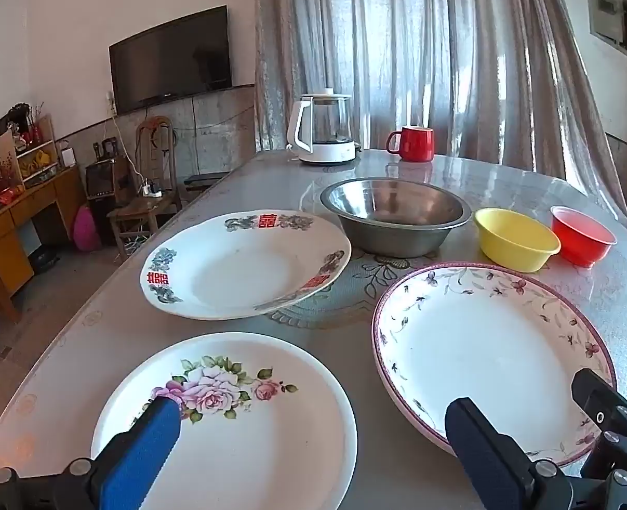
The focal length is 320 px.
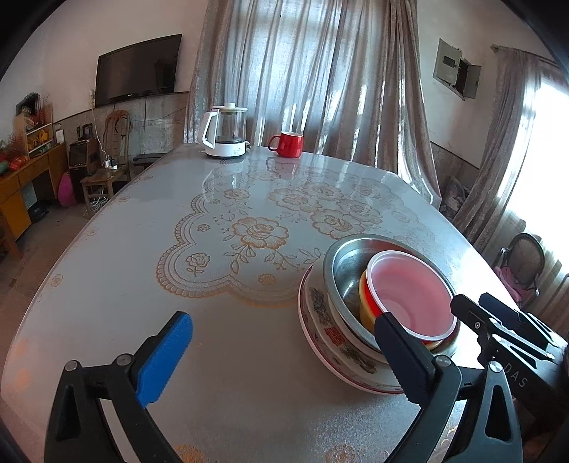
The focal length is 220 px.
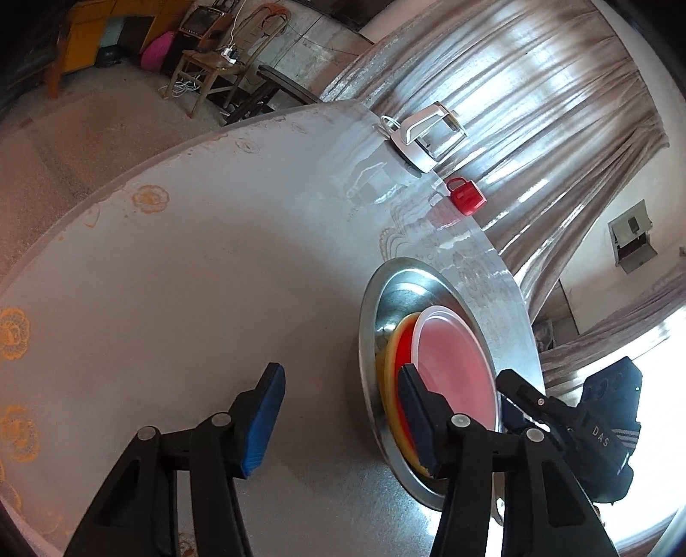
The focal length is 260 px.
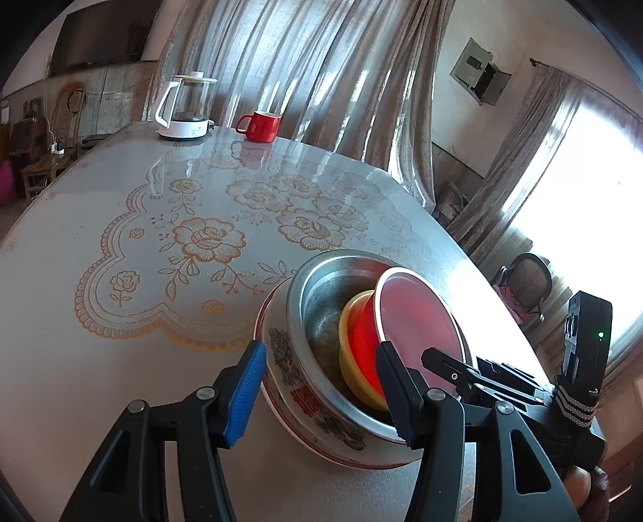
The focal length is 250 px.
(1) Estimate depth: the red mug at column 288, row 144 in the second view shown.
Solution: The depth is 0.703 meters.
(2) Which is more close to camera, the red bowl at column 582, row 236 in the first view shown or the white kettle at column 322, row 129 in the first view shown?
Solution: The closer one is the red bowl.
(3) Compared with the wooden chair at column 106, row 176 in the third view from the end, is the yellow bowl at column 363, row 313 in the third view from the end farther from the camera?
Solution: No.
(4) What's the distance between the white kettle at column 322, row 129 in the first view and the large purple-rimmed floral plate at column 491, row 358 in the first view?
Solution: The distance is about 0.605 meters.
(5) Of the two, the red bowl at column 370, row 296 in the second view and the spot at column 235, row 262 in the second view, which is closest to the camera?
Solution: The red bowl at column 370, row 296 in the second view is nearer.
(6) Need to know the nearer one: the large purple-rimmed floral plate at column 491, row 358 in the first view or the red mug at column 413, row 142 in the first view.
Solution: The large purple-rimmed floral plate, by the look of it.
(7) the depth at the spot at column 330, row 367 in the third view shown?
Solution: The spot at column 330, row 367 in the third view shown sits about 0.165 meters away.
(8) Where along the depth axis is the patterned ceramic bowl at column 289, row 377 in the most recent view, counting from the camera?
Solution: 0.152 meters, roughly.
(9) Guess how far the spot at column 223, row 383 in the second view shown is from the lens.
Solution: Roughly 0.164 meters from the viewpoint.
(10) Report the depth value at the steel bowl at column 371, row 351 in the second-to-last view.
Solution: The depth is 0.114 meters.
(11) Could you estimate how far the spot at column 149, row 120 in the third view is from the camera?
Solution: The camera is 1.002 meters from the spot at column 149, row 120 in the third view.
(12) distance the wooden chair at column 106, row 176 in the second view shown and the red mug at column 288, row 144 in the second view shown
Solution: About 1.750 meters apart.
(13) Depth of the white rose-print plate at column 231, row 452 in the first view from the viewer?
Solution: I'd estimate 0.153 meters.
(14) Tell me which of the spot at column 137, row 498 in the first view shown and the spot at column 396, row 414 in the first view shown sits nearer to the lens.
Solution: It's the spot at column 137, row 498 in the first view shown.
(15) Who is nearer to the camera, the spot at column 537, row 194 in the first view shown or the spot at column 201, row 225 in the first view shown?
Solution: The spot at column 201, row 225 in the first view shown is the nearer one.
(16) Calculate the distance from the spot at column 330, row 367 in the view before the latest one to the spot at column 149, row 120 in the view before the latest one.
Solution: roughly 1.844 meters
